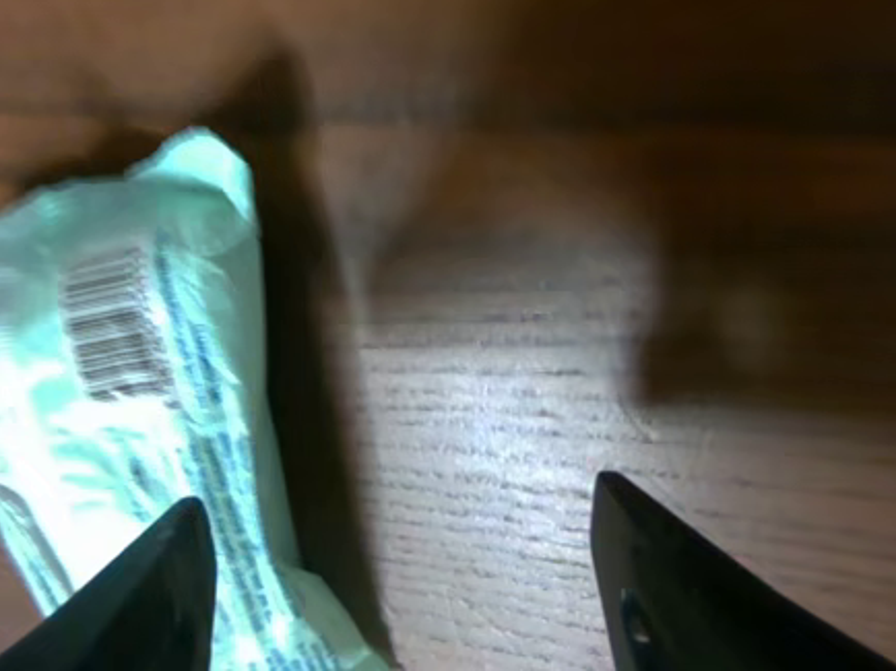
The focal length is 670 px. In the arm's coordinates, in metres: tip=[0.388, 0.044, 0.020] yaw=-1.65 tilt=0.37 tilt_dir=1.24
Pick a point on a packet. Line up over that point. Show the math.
Packet: pixel (122, 403)
Where the gripper would land: (440, 438)
Gap right in the image ~ -0.039 m
Gap up in the image ~ 0.017 m
Image right, in the arm's axes = (cos(yaw), sin(yaw)) = (cos(-1.65), sin(-1.65)) = (-0.079, -0.997)
Image up, in the arm's axes = (-sin(yaw), cos(yaw)) = (0.997, -0.079)
Move = gap right * image right + gap up * image up = -0.039 * (-0.079, -0.997) + 0.017 * (0.997, -0.079) = (0.020, 0.038) m
Target = tip + move = (0.388, 0.044) + (0.020, 0.038) = (0.408, 0.082) m
Distance to move = sqrt(0.020**2 + 0.038**2) = 0.043 m
Lined up already (within 0.02 m)? 0.043 >= 0.02, so no
